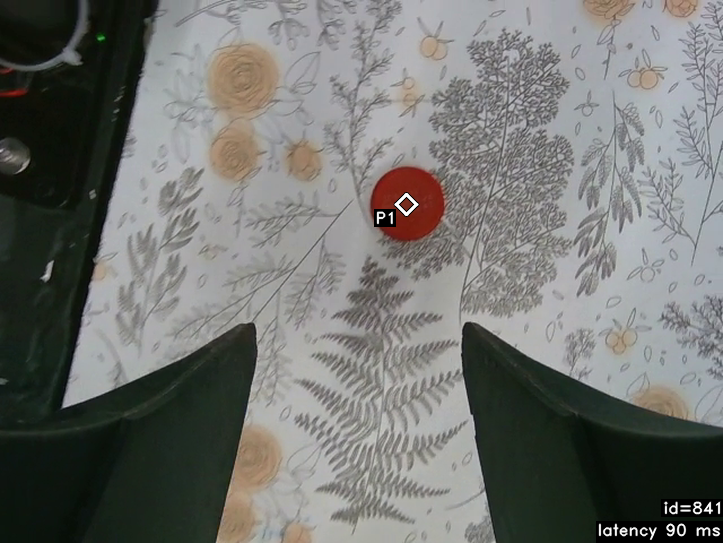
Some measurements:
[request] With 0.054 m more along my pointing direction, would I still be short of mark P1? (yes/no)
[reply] Yes.
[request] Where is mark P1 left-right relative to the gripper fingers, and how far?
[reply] Close to 0.025 m to the right.
